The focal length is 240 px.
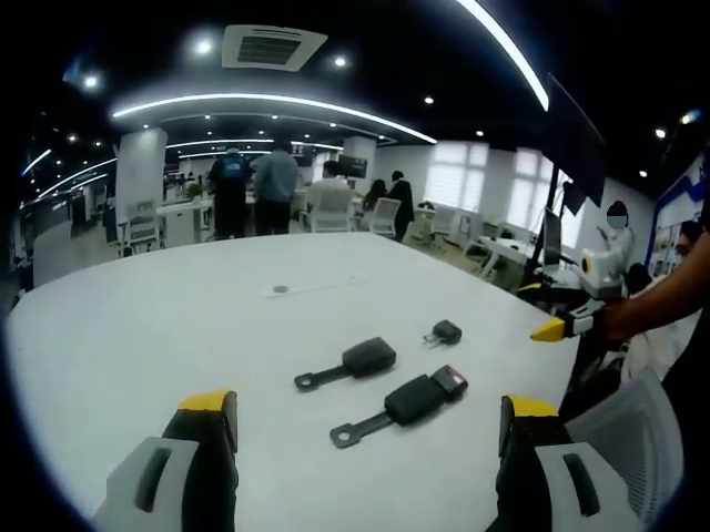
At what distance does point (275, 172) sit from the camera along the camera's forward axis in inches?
86.62

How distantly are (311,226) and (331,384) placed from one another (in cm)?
259.2

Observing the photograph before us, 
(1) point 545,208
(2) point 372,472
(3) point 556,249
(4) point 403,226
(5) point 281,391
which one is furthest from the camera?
(4) point 403,226

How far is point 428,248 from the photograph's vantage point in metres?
4.179

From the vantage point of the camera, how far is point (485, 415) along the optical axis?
10.80 inches

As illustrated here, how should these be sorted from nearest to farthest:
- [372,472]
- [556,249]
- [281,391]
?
[372,472] → [281,391] → [556,249]

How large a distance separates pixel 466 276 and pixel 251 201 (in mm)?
2610

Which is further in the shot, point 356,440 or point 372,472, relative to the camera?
point 356,440

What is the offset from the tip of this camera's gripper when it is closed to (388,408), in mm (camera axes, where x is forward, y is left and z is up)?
(154, -29, -96)

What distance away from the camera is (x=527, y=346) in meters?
0.447

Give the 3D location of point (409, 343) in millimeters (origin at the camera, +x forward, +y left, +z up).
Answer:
(432, -88, -107)

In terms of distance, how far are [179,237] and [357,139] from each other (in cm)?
552.8

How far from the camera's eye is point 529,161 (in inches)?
140.68

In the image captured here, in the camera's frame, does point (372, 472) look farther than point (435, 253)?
No

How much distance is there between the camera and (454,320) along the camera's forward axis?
531mm

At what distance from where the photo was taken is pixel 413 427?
0.259 meters

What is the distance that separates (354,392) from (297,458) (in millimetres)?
127

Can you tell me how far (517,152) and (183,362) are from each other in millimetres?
5895

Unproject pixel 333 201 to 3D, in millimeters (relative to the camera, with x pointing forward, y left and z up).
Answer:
(2670, 357, 1019)

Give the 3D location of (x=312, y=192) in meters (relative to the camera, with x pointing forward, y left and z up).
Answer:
(2.588, 0.604, 1.116)

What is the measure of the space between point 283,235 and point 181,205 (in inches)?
91.04

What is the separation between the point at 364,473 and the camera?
0.194 metres

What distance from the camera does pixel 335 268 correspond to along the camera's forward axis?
2.477ft

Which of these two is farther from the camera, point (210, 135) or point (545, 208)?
point (210, 135)

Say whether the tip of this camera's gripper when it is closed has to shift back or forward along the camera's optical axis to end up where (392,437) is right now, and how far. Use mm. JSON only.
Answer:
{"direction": "forward", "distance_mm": 128}

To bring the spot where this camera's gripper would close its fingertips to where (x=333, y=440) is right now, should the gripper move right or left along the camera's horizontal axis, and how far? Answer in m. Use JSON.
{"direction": "left", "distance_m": 0.038}

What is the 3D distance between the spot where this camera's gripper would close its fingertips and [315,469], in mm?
164
